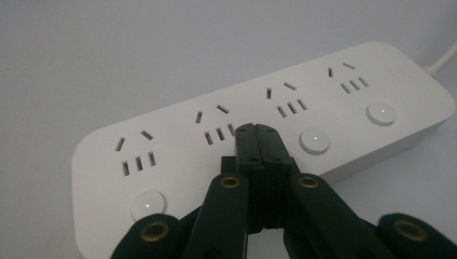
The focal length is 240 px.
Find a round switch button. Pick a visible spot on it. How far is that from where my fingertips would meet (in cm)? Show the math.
Where the fingertips would meet: at (246, 143), depth ≈ 11.2 cm
Round switch button: at (315, 140), depth ≈ 11.7 cm
Ahead = object depth - fingertip depth = 11.7 - 11.2 = 0.5 cm
Right of the fingertips ≈ 3.5 cm
Down from the fingertips ≈ -0.1 cm
Distance = √(ahead² + right² + down²) = √(0.5² + 3.5² + (-0.1)²) = 3.5 cm
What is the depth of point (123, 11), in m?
0.23
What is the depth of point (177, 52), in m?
0.20
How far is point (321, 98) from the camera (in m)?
0.13
